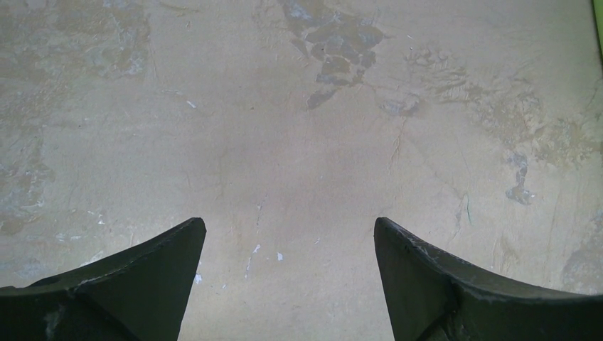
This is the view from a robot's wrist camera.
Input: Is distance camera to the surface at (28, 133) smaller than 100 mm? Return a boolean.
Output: false
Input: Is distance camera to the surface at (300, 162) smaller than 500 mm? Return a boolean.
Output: true
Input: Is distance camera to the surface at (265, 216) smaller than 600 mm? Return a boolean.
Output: true
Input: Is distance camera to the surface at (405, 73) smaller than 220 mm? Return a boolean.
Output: false
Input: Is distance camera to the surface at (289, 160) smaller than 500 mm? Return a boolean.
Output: true
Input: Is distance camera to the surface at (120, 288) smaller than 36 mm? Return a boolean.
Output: false
